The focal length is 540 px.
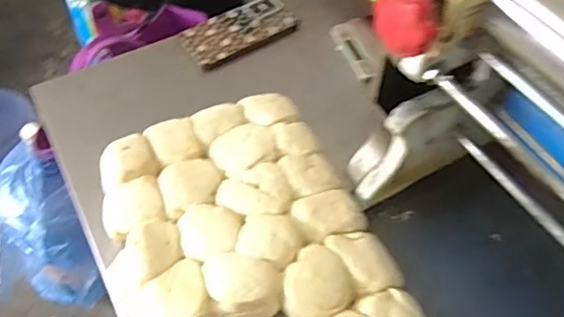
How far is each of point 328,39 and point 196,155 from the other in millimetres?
300

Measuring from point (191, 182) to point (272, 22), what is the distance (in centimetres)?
30.8

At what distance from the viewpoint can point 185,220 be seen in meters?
0.553

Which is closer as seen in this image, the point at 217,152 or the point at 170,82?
the point at 217,152

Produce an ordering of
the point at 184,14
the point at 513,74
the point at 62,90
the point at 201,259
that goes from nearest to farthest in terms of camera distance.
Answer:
the point at 513,74
the point at 201,259
the point at 62,90
the point at 184,14

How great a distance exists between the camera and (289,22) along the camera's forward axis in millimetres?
776

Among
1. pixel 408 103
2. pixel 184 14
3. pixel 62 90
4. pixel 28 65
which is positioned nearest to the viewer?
pixel 408 103

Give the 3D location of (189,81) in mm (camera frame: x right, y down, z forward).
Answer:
(-133, -109, 740)

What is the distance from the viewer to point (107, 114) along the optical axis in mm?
718

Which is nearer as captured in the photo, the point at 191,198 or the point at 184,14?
the point at 191,198

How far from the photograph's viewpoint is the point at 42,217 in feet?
3.308

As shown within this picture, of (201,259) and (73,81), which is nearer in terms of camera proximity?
(201,259)

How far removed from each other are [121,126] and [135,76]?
0.244 ft

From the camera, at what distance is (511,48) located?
379mm

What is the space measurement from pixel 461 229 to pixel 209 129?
0.310 metres

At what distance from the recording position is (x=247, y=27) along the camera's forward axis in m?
0.763

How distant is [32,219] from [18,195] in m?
0.067

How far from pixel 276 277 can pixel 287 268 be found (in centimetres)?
1.4

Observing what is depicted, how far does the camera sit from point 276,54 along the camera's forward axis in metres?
0.762

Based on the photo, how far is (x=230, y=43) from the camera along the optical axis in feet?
2.443

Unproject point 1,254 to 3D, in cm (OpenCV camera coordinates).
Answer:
(-61.4, 20.9, 112.1)

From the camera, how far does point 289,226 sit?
1.816 feet

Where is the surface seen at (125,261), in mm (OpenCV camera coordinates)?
(-158, 102, 529)
